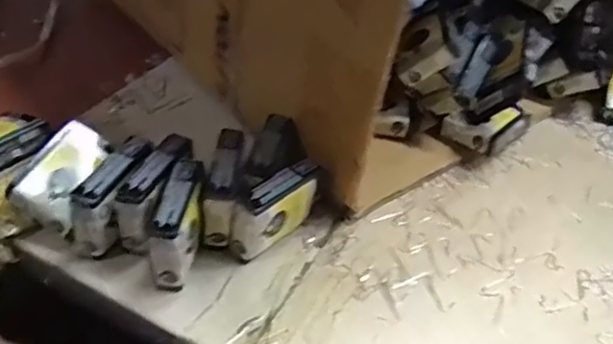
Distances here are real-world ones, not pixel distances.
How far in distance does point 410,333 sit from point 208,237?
15.6cm

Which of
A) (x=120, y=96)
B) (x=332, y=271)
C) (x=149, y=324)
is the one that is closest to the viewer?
(x=149, y=324)

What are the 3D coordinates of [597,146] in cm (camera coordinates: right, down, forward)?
(28.2, -2.5, 60.9)

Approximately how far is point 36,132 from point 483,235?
0.364m

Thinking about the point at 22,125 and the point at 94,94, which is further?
the point at 94,94

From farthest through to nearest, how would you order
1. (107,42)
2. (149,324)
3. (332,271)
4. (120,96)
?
(107,42) → (120,96) → (332,271) → (149,324)

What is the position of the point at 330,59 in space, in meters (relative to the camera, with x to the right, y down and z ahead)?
(0.017, -0.079, 0.440)

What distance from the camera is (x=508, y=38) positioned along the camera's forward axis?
0.556 meters

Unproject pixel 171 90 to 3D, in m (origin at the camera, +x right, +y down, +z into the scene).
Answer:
(-0.128, -0.077, 0.594)

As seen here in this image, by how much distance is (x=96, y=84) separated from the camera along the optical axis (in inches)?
23.58

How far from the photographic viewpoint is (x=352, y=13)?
0.410 metres

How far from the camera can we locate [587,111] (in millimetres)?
635

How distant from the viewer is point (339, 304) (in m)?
0.432

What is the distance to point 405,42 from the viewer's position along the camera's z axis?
0.551m

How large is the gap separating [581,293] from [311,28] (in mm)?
278

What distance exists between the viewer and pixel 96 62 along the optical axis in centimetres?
62.1

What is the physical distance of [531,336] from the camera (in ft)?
1.409

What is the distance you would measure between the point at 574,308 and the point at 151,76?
423mm

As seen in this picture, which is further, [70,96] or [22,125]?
[70,96]

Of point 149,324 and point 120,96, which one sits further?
point 120,96

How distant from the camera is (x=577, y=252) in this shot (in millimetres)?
496

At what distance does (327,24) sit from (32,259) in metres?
0.260

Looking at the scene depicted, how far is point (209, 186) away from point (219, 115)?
16.4 centimetres
